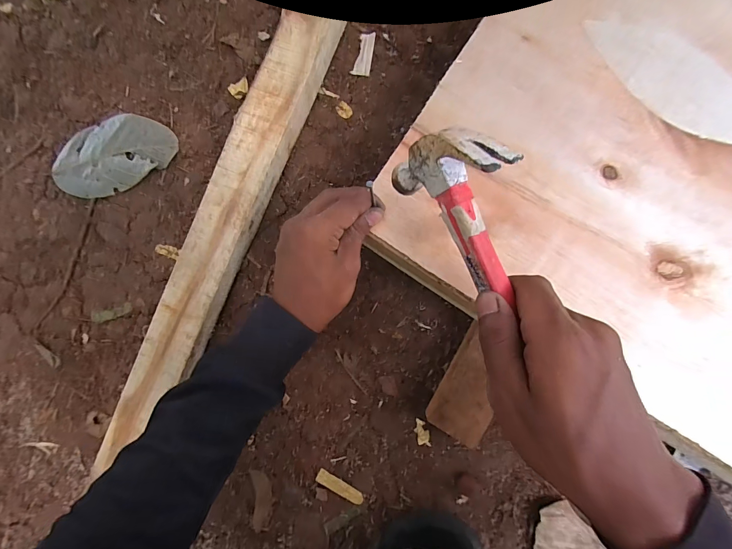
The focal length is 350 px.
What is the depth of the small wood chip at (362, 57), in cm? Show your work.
Edges: (366, 33), (359, 76)
True span: about 5.3 cm
Span in pixels = sqrt((366 - 359)^2 + (76 - 33)^2) = 44 px
Distance from the camera = focal length * true span / span in pixels = 350 * 5.3 / 44 = 42.2 cm
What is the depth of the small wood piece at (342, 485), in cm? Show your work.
Edges: (317, 473), (363, 501)
True span: about 6.3 cm
Span in pixels = sqrt((363 - 317)^2 + (501 - 473)^2) = 54 px
Distance from the camera = focal length * true span / span in pixels = 350 * 6.3 / 54 = 40.8 cm
